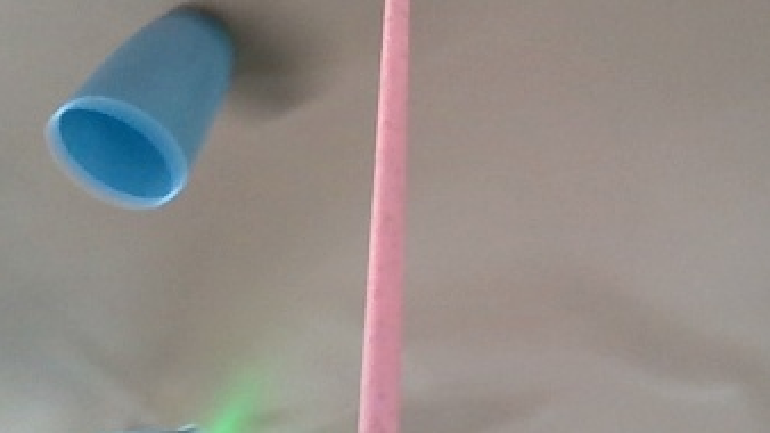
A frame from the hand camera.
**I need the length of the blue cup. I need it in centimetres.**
12.4 cm

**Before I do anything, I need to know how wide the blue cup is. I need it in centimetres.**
7.2 cm

